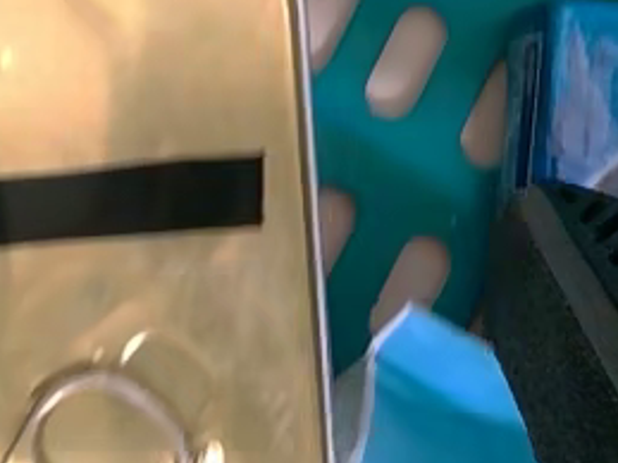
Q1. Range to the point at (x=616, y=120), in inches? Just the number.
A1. 6.2

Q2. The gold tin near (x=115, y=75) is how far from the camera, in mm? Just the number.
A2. 118

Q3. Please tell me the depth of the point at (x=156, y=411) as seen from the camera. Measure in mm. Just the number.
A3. 124

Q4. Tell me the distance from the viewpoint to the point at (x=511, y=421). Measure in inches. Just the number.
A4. 5.7

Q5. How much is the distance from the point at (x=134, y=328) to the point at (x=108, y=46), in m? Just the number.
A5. 0.037

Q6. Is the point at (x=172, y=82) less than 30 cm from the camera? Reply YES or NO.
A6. YES

